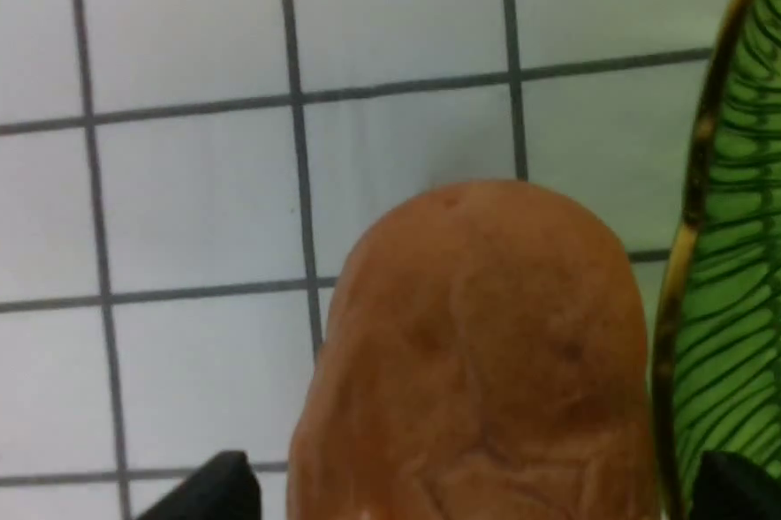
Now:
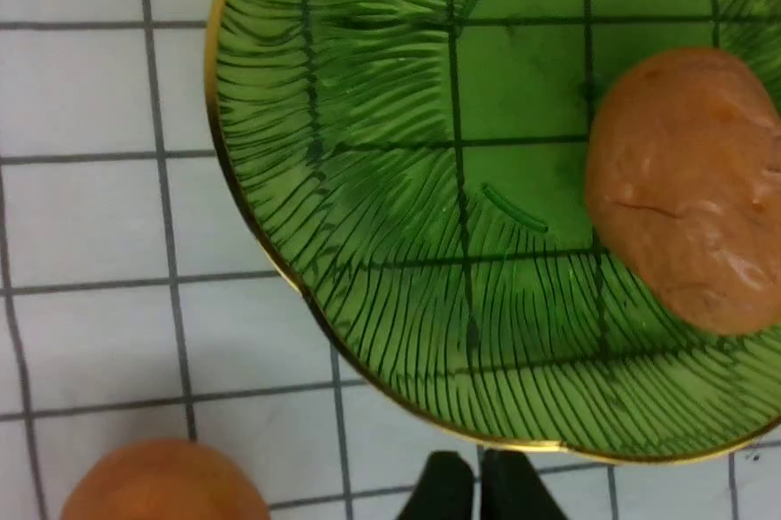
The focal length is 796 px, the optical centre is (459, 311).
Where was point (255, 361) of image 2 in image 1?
out of view
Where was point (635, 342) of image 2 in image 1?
out of view
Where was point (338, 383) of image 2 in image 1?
out of view
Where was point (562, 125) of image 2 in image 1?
out of view
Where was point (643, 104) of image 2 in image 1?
out of view
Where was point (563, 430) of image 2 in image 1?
out of view
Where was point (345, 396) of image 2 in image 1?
out of view
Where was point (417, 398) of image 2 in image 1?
out of view
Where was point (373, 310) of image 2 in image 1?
out of view
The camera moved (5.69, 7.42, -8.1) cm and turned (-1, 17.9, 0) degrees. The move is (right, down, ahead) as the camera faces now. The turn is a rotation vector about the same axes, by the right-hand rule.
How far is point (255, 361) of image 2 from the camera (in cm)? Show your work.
In image 1: out of view, so can't triangulate
Estimated depth ≈ 25.9 cm
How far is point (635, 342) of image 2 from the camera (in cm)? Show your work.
In image 1: out of view, so can't triangulate
Estimated depth ≈ 27.9 cm
